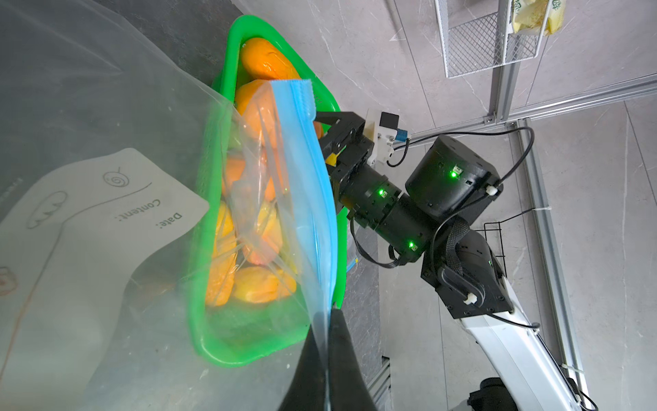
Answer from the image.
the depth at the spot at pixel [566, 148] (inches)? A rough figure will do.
~26 in

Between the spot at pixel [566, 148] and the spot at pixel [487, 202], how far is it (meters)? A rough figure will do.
~0.70 m

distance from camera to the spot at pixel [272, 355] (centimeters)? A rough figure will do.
~37 cm

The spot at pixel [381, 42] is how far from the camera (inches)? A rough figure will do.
~20 in

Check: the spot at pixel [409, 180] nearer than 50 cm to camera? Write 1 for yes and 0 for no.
1

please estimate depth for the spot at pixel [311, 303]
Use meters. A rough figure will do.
~0.09 m

